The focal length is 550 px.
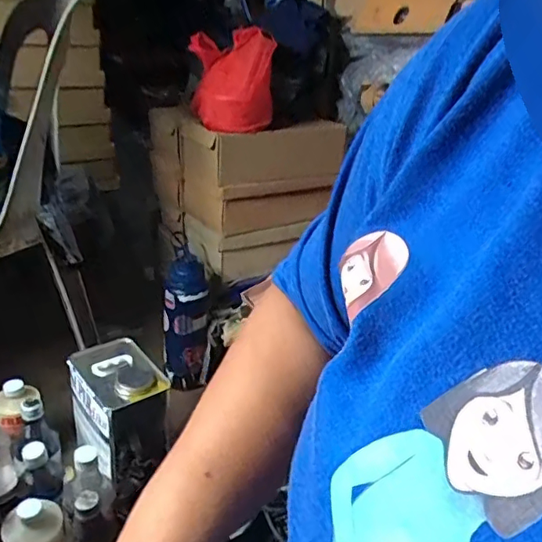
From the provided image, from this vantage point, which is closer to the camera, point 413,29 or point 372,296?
point 372,296

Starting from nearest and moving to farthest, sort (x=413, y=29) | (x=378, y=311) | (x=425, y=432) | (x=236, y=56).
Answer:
(x=425, y=432) < (x=378, y=311) < (x=413, y=29) < (x=236, y=56)

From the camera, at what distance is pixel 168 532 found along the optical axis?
0.282m

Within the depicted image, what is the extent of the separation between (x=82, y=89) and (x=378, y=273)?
179.9 centimetres

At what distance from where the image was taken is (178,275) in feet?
3.481

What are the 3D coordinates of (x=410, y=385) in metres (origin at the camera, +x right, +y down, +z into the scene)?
(0.046, 0.038, 0.183)

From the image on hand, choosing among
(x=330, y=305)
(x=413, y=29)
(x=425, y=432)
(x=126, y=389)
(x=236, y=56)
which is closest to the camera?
(x=425, y=432)

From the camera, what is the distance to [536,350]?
0.539ft

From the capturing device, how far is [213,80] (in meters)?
1.102

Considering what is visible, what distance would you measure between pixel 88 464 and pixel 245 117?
680 mm

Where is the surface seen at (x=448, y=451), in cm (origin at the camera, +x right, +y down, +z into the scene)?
(5.3, 5.4, 16.7)

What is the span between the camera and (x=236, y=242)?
1154 mm

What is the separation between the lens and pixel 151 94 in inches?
94.87

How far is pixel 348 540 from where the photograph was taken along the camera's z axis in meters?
0.171

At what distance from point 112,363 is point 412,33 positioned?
2.450 feet

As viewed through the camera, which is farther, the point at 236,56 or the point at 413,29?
the point at 236,56

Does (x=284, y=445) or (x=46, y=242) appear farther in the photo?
(x=46, y=242)

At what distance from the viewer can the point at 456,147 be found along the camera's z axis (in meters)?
0.209

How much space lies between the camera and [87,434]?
880 millimetres

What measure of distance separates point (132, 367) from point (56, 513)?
0.224 meters

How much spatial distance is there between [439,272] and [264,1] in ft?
7.691

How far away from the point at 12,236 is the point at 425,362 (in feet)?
2.819

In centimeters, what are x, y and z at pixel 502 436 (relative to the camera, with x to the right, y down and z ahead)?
(6.7, 4.8, 16.1)
